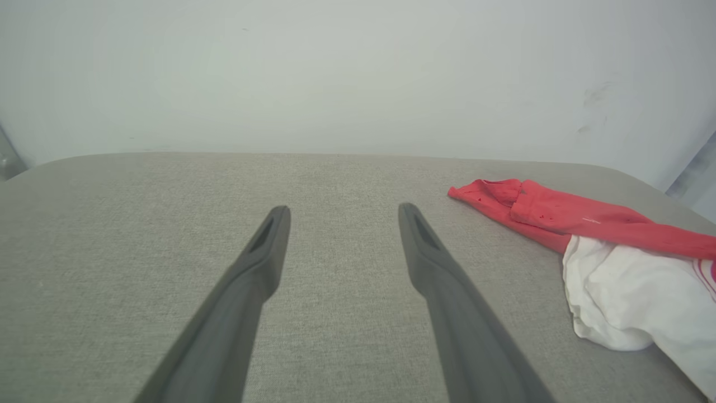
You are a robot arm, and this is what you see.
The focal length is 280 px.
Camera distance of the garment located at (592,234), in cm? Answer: 26.8 cm
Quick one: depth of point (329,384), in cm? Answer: 17.5 cm
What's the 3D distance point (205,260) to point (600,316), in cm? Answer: 35.2 cm
